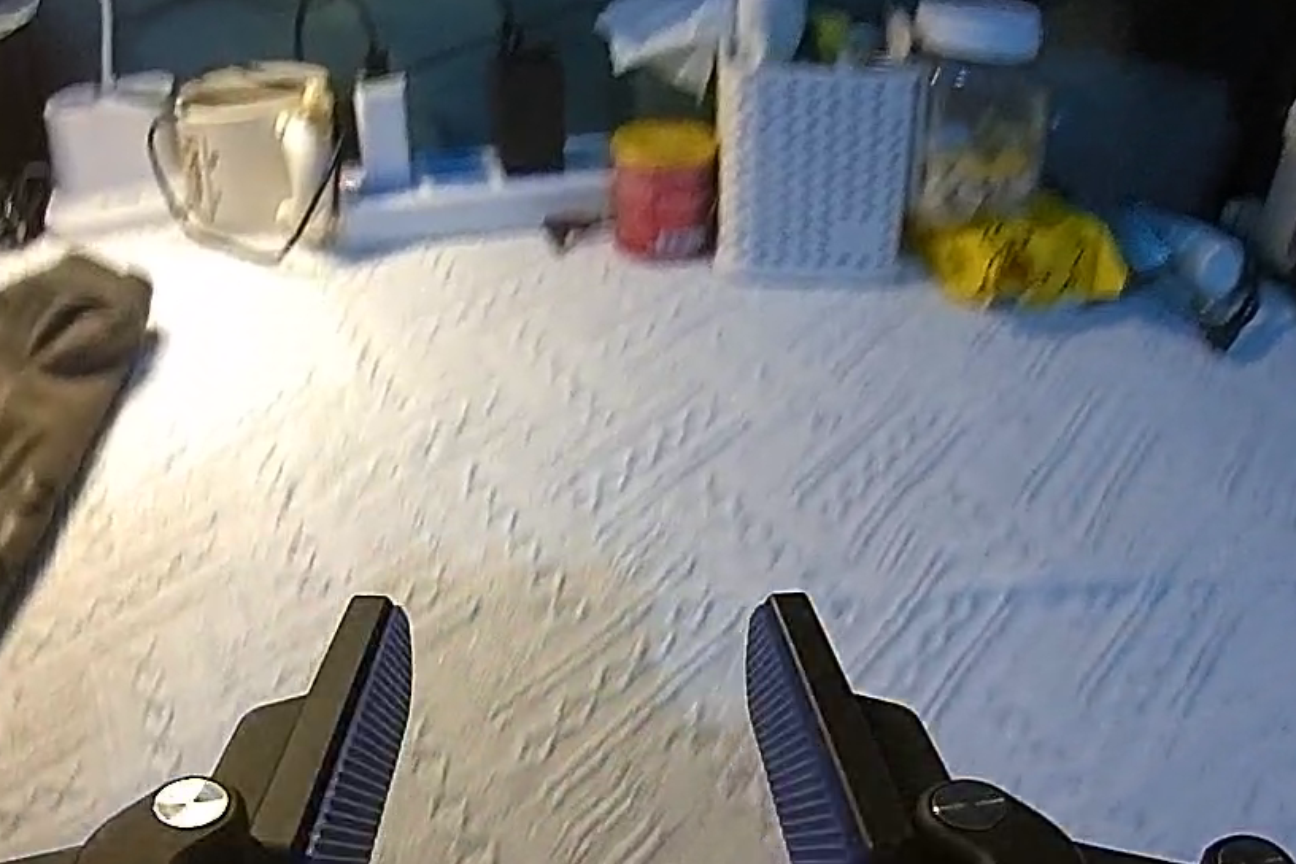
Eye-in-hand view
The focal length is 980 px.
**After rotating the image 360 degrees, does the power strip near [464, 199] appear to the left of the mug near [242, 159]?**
no

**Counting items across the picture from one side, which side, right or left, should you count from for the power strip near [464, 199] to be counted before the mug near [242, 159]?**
right

